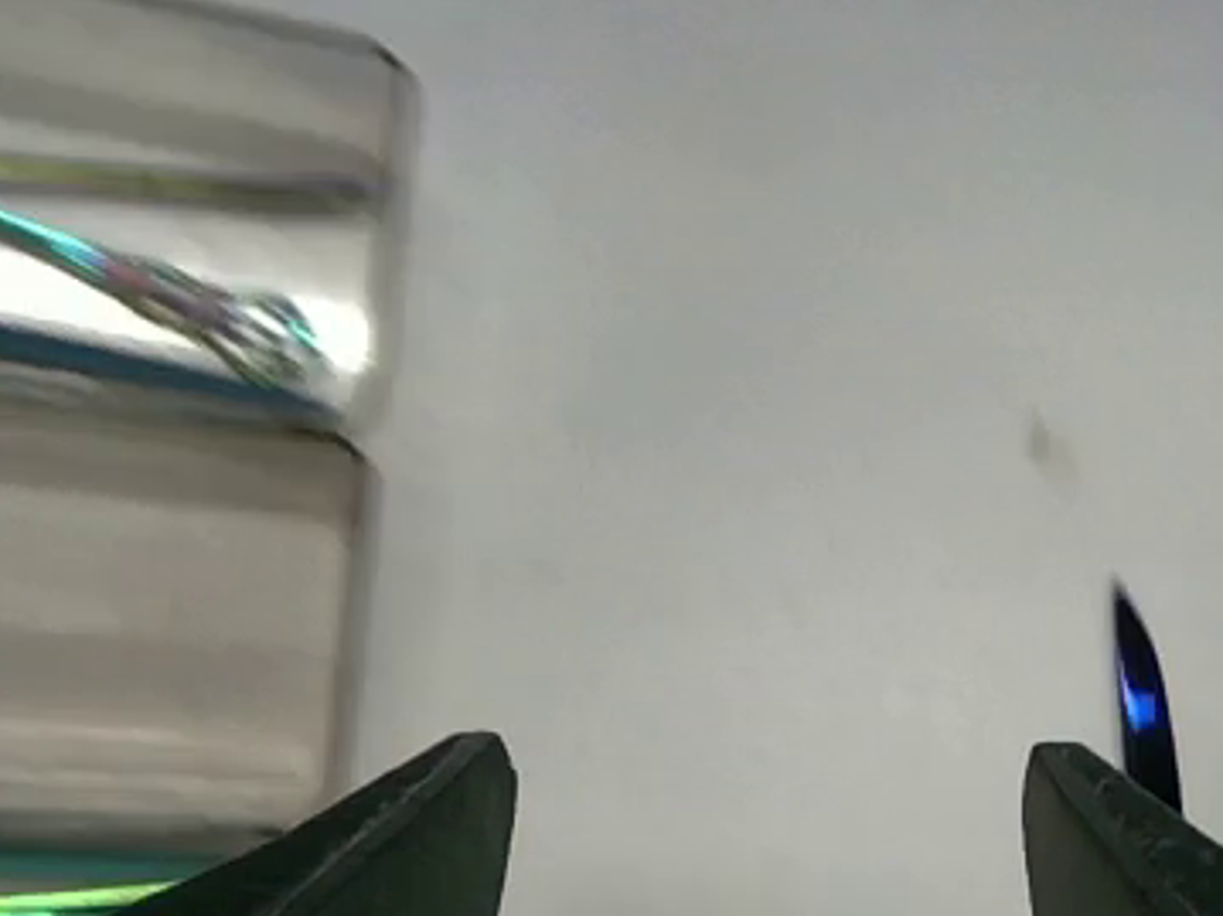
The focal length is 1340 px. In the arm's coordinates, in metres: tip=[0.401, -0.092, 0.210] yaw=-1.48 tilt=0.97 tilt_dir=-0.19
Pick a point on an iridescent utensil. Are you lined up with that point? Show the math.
Iridescent utensil: at (114, 270)
Spot straight below the gripper: (500, 706)
Offset right in the image: about -0.087 m
Offset up in the image: about 0.096 m
Image right, in the arm's axes = (cos(yaw), sin(yaw)) = (cos(-1.48), sin(-1.48)) = (0.091, -0.996)
Image up, in the arm's axes = (-sin(yaw), cos(yaw)) = (0.996, 0.091)
Move = offset right * image right + offset up * image up = -0.087 * (0.091, -0.996) + 0.096 * (0.996, 0.091) = (0.088, 0.095) m
Target = tip + move = (0.401, -0.092) + (0.088, 0.095) = (0.489, 0.003) m
Distance to move = sqrt(0.088^2 + 0.095^2) = 0.129 m
Lined up (within 0.02 m)? 0.129 >= 0.02, so no
